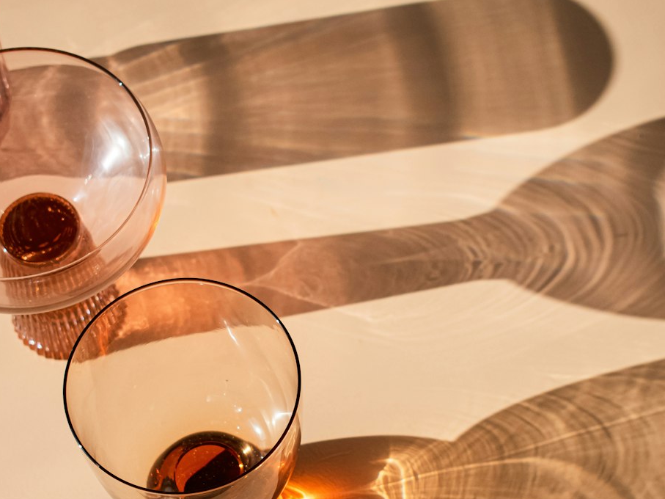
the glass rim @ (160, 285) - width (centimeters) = 8
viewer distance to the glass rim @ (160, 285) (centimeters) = 62
